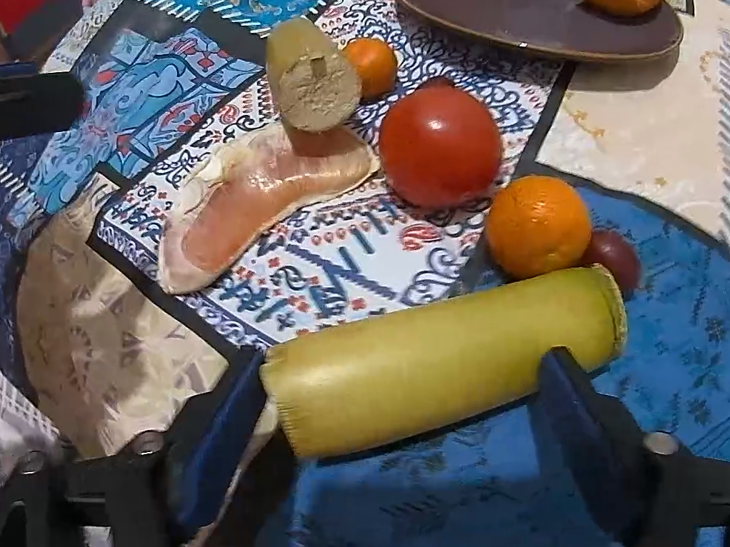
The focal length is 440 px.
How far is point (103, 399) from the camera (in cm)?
13.1
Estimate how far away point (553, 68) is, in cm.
22.2
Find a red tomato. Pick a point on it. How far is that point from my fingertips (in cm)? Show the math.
Where the fingertips would meet: pixel (404, 365), depth ≈ 12.9 cm
Red tomato: pixel (439, 139), depth ≈ 15.3 cm
Ahead = object depth - fingertip depth = 15.3 - 12.9 = 2.4 cm
Right of the fingertips ≈ 1.2 cm
Down from the fingertips ≈ -7.3 cm
Distance = sqrt(ahead^2 + right^2 + down^2) = sqrt(2.4^2 + 1.2^2 + (-7.3)^2) = 7.8 cm
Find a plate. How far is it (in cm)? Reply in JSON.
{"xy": [534, 11], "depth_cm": 25.2}
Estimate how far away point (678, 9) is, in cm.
26.2
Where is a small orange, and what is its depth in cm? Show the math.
Location: (538, 226)
Edge pixels: (486, 238), (587, 210)
Apparent size = sqrt((587 - 486)^2 + (238 - 210)^2) = 105 px
True size ≈ 3.6 cm
Depth = focal length * true size / apparent size = 440 * 3.6 / 105 = 15.1 cm
